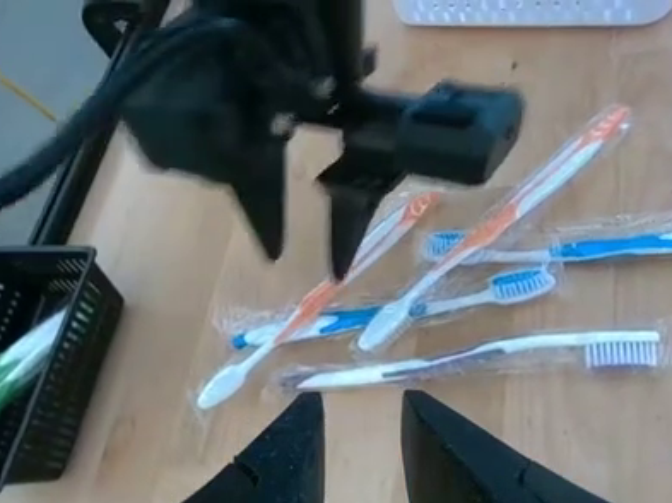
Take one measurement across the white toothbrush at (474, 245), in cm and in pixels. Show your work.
Actual size ≈ 19.8 cm
Endpoints: (359, 349), (627, 108)
Size in pixels = √((627 − 359)² + (349 − 108)²) = 360 px
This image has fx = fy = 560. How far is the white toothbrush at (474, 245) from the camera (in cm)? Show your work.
Depth = focal length × actual size ÷ size in pixels = 560 × 19.8 ÷ 360 = 30.8 cm
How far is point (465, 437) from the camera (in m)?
0.083
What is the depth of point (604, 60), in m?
0.322
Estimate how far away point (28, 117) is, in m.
2.247
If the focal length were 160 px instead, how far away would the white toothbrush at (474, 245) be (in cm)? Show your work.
Depth = focal length × actual size ÷ size in pixels = 160 × 19.8 ÷ 360 = 8.8 cm
